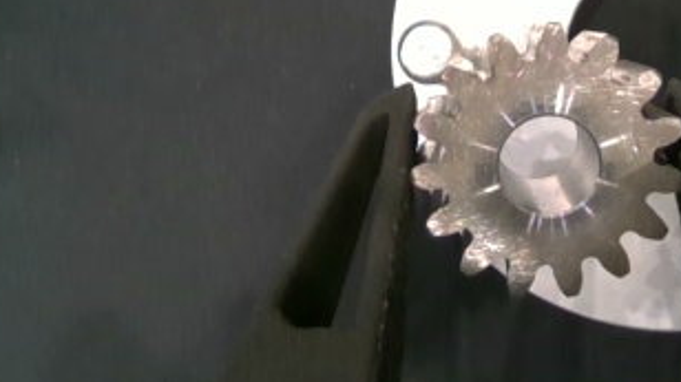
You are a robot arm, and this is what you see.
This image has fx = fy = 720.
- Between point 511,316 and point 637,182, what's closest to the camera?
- Point 637,182.
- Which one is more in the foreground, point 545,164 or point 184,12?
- Point 545,164.
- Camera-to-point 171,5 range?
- 0.209 metres.
